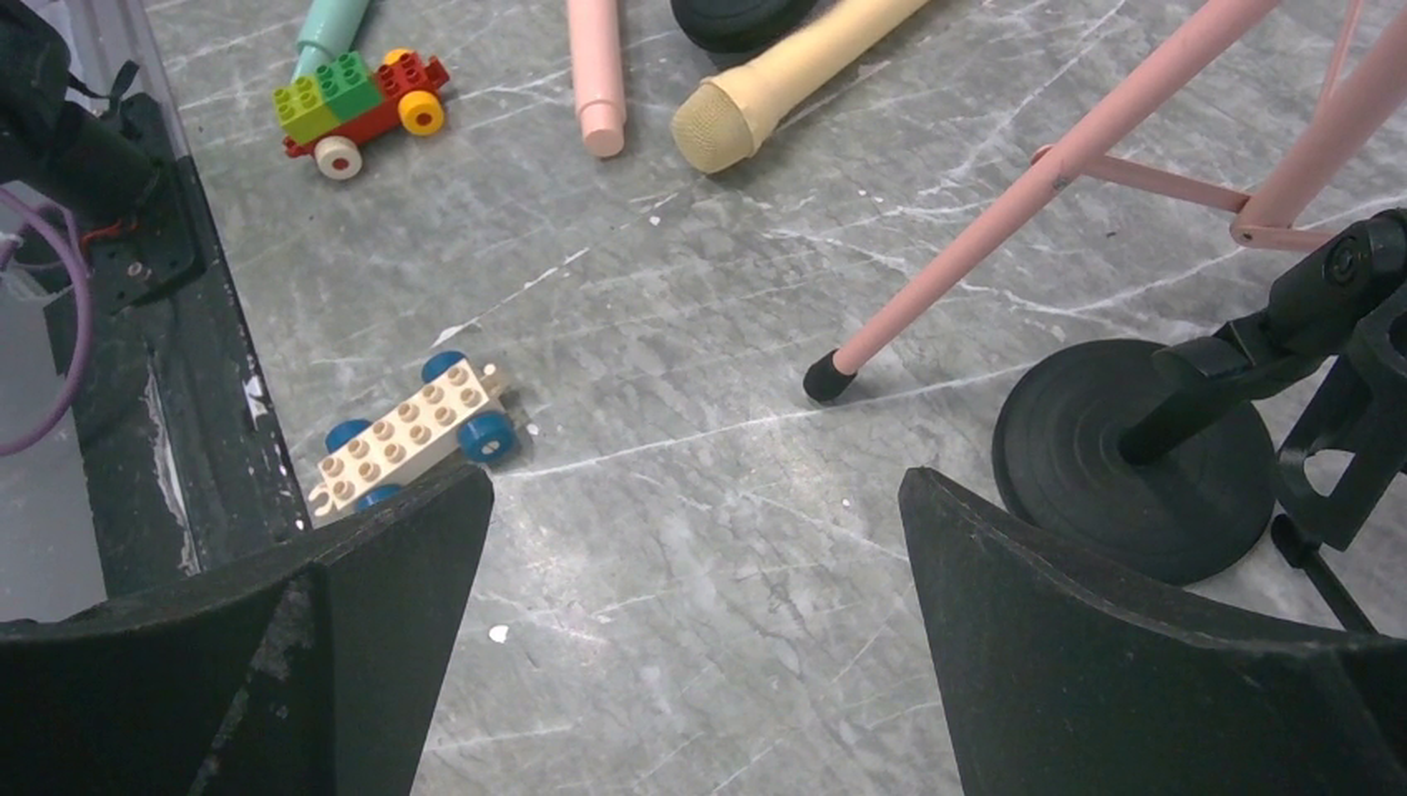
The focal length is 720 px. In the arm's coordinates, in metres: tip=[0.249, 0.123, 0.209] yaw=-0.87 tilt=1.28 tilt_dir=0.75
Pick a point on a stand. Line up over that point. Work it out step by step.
Stand: pixel (1135, 463)
Where the gripper would land: (788, 605)
Offset right in the image ≈ 0.155 m
Offset up in the image ≈ 0.052 m
Image right, in the arm's axes = (cos(yaw), sin(yaw)) = (cos(-0.87), sin(-0.87)) = (0.645, -0.764)
Image up, in the arm's axes = (-sin(yaw), cos(yaw)) = (0.764, 0.645)
Move = offset right * image right + offset up * image up = 0.155 * (0.645, -0.764) + 0.052 * (0.764, 0.645) = (0.140, -0.085) m
New position = tip + move = (0.249, 0.123) + (0.140, -0.085) = (0.389, 0.038) m
Length of the move = sqrt(0.140^2 + (-0.085)^2) = 0.164 m
Lined up before the move (within 0.02 m)? 0.164 >= 0.02, so no
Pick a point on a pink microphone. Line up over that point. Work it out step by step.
Pink microphone: pixel (598, 82)
Where the gripper would land: (788, 605)
Offset right in the image ≈ -0.101 m
Offset up in the image ≈ 0.309 m
Image right, in the arm's axes = (cos(yaw), sin(yaw)) = (cos(-0.87), sin(-0.87)) = (0.645, -0.764)
Image up, in the arm's axes = (-sin(yaw), cos(yaw)) = (0.764, 0.645)
Move = offset right * image right + offset up * image up = -0.101 * (0.645, -0.764) + 0.309 * (0.764, 0.645) = (0.171, 0.276) m
New position = tip + move = (0.249, 0.123) + (0.171, 0.276) = (0.420, 0.399) m
Length of the move = sqrt(0.171^2 + 0.276^2) = 0.325 m
Lined up before the move (within 0.02 m)? 0.325 >= 0.02, so no
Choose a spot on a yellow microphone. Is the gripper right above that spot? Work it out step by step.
Yellow microphone: pixel (745, 98)
Where the gripper would land: (788, 605)
Offset right in the image ≈ -0.007 m
Offset up in the image ≈ 0.264 m
Image right, in the arm's axes = (cos(yaw), sin(yaw)) = (cos(-0.87), sin(-0.87)) = (0.645, -0.764)
Image up, in the arm's axes = (-sin(yaw), cos(yaw)) = (0.764, 0.645)
Move = offset right * image right + offset up * image up = -0.007 * (0.645, -0.764) + 0.264 * (0.764, 0.645) = (0.197, 0.176) m
New position = tip + move = (0.249, 0.123) + (0.197, 0.176) = (0.446, 0.299) m
Length of the move = sqrt(0.197^2 + 0.176^2) = 0.264 m
Lined up (within 0.02 m)? 0.264 >= 0.02, so no
